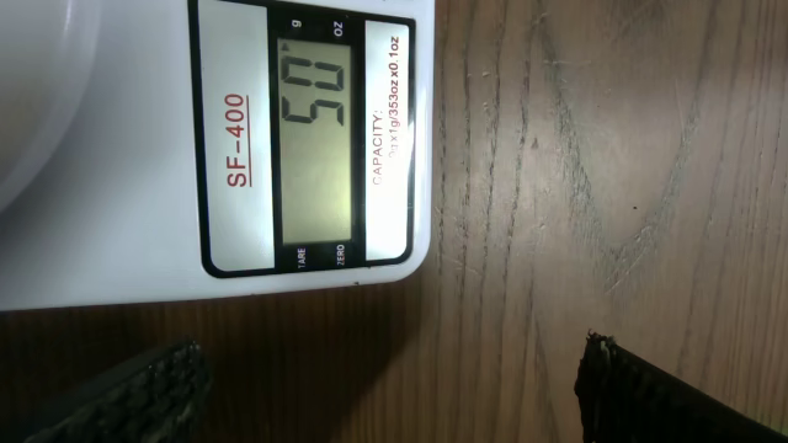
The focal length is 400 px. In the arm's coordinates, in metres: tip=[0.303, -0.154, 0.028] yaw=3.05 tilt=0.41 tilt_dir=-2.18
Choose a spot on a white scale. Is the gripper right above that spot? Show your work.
White scale: pixel (230, 124)
Spot straight below the gripper: (368, 309)
Error right in the picture ≈ -0.036 m
Error up in the picture ≈ 0.056 m
Picture right, in the arm's axes = (cos(yaw), sin(yaw)) = (cos(3.05), sin(3.05)) = (-0.996, 0.091)
Picture up, in the arm's axes = (-sin(yaw), cos(yaw)) = (-0.091, -0.996)
Move = error right · picture right + error up · picture up = -0.036 · (-0.996, 0.091) + 0.056 · (-0.091, -0.996) = (0.031, -0.059) m
Target = tip + move = (0.303, -0.154) + (0.031, -0.059) = (0.334, -0.213) m
Distance to move = √(0.031² + (-0.059)²) = 0.067 m
Lined up (within 0.02 m)? 0.067 ≥ 0.02, so no
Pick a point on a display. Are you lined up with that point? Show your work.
Display: pixel (315, 121)
Spot straight below the gripper: (368, 309)
Error right in the picture ≈ -0.016 m
Error up in the picture ≈ 0.058 m
Picture right, in the arm's axes = (cos(yaw), sin(yaw)) = (cos(3.05), sin(3.05)) = (-0.996, 0.091)
Picture up, in the arm's axes = (-sin(yaw), cos(yaw)) = (-0.091, -0.996)
Move = error right · picture right + error up · picture up = -0.016 · (-0.996, 0.091) + 0.058 · (-0.091, -0.996) = (0.011, -0.059) m
Target = tip + move = (0.303, -0.154) + (0.011, -0.059) = (0.314, -0.213) m
Distance to move = √(0.011² + (-0.059)²) = 0.060 m
Lined up (within 0.02 m)? 0.060 ≥ 0.02, so no
